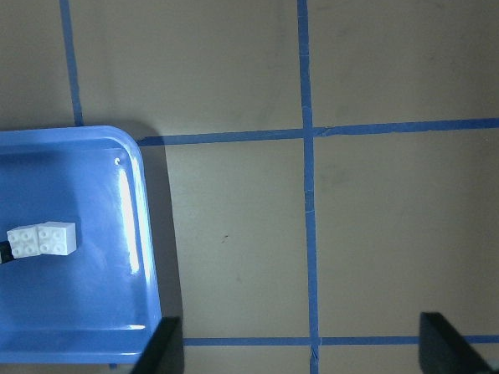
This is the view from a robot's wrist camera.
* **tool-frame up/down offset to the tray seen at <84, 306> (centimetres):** down 12.3
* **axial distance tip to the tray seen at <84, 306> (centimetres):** 29.2
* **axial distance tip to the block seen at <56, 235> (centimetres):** 26.3
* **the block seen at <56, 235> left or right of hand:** left
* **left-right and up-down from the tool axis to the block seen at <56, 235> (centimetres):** left 24.6 / down 2.9
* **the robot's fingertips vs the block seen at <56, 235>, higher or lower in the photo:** lower
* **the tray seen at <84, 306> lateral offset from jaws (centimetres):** left 23.4
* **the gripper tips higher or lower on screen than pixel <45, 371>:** higher
